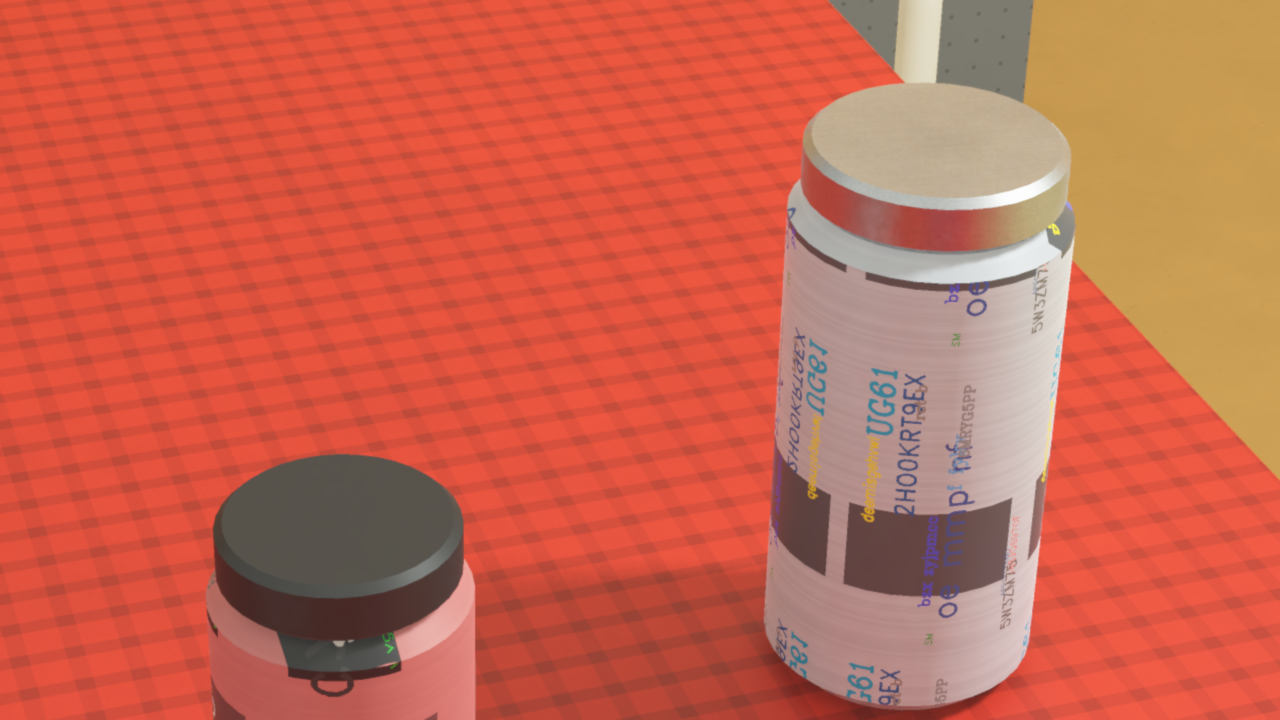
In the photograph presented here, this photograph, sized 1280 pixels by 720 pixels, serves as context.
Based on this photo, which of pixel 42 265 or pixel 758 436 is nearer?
pixel 758 436

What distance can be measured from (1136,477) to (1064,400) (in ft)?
0.145

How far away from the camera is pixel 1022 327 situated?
0.724m

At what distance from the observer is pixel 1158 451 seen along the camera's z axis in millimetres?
890

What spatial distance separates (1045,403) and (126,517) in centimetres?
26.5

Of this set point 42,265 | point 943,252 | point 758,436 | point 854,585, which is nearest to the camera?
point 943,252

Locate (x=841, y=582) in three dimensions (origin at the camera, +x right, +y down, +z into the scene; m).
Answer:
(0.050, 0.056, 0.760)

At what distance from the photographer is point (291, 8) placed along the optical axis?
44.73 inches

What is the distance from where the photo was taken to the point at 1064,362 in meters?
0.932

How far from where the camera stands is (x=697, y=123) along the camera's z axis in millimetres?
1063

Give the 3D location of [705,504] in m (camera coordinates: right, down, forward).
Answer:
(0.019, 0.041, 0.861)

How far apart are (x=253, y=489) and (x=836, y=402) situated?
14.4 cm

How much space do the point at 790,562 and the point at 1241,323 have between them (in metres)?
1.438

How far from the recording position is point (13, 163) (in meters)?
1.026

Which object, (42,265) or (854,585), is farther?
(42,265)

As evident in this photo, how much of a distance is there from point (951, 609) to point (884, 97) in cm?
12.9

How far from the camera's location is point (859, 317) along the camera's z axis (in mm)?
720

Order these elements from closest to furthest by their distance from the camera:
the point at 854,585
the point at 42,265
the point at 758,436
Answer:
1. the point at 854,585
2. the point at 758,436
3. the point at 42,265

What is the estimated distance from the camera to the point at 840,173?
0.713 meters

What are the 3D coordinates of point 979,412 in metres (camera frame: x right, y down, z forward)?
(0.082, 0.013, 0.730)

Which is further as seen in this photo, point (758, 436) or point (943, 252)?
point (758, 436)

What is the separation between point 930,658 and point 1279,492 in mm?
158

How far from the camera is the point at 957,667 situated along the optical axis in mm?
771
